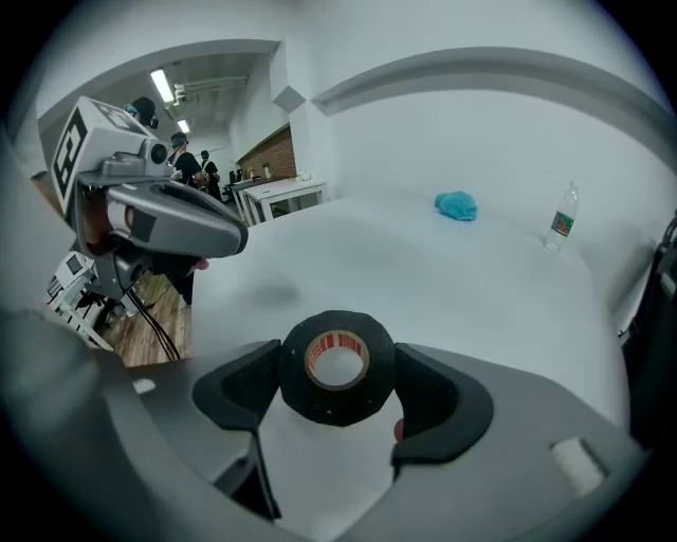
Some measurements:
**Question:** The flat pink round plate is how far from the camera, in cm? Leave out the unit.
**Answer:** Not in the image

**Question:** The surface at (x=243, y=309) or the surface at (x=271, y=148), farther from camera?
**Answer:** surface at (x=271, y=148)

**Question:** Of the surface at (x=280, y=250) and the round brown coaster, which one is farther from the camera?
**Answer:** Not found

